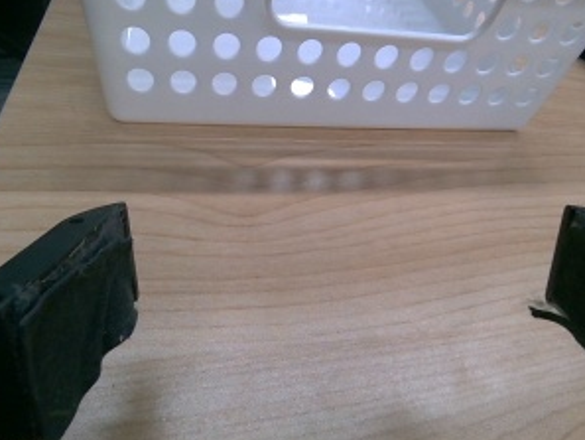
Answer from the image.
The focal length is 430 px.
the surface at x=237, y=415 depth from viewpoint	11.9 cm
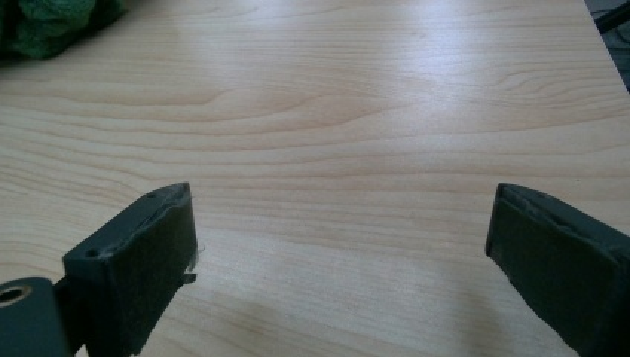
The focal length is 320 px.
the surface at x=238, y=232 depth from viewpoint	12.9 cm
